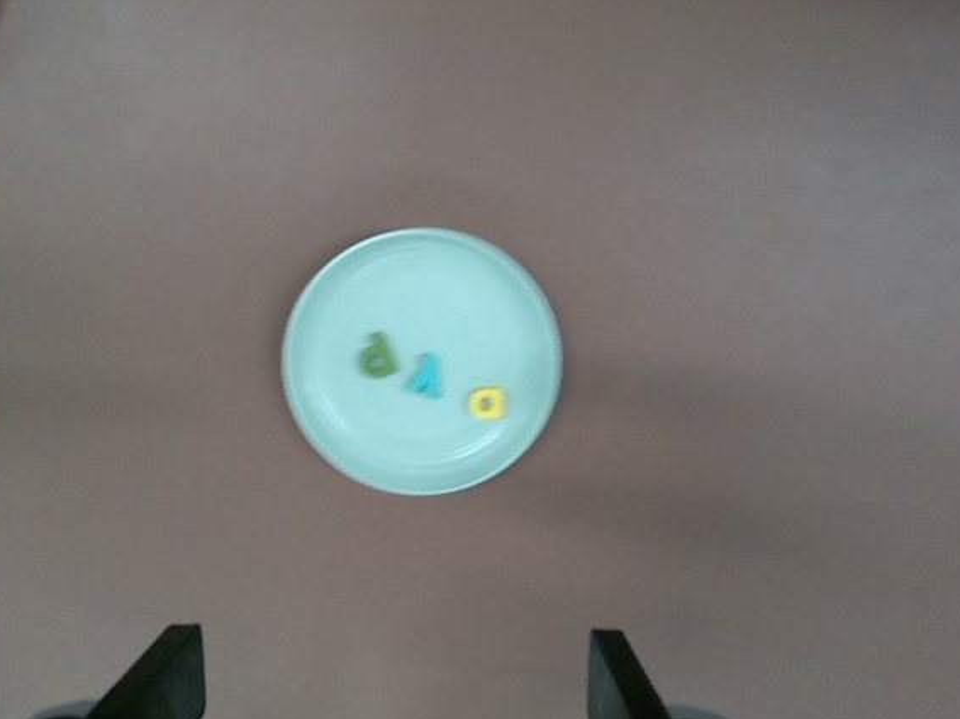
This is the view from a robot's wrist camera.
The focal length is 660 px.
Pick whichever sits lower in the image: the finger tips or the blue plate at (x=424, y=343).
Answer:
the finger tips
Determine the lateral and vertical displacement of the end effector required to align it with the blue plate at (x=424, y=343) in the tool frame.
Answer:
left: 0.1 cm, up: 6.7 cm
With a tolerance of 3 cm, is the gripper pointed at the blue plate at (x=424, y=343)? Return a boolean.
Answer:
false
